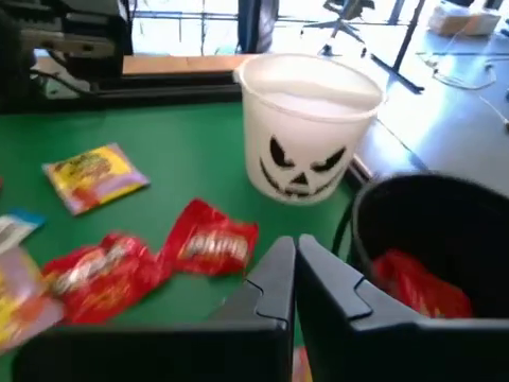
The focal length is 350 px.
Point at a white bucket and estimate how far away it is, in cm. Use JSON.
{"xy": [312, 100], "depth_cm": 40.5}
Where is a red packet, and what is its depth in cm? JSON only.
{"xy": [208, 248], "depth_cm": 30.4}
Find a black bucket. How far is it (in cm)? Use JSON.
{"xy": [484, 243], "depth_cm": 25.8}
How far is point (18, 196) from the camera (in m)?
0.333
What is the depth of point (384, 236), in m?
0.271
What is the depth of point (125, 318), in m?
0.260
